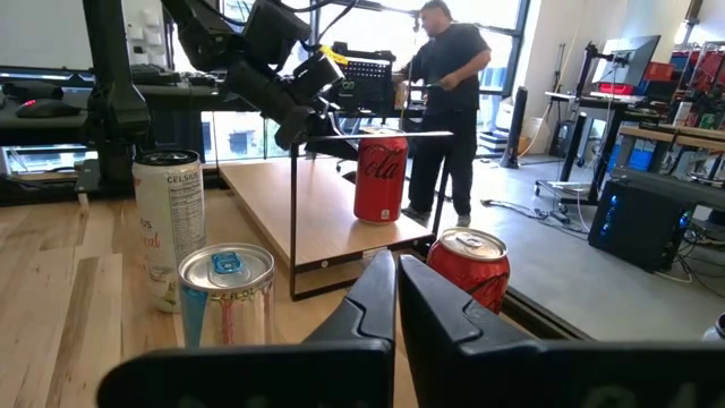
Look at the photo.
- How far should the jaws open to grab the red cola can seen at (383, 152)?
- 6.0 cm
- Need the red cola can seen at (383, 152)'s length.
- 10.9 cm
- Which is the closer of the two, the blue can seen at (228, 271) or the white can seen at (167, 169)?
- The blue can
